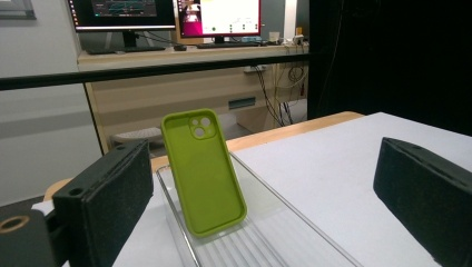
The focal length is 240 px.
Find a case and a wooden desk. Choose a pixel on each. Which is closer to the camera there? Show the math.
Case: at (203, 171), depth ≈ 30.7 cm
Wooden desk: at (184, 83), depth ≈ 145.0 cm
Compare the depths: 30.7 < 145.0
Answer: case
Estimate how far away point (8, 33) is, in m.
0.990
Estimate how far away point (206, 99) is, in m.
1.560
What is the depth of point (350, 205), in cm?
33.3
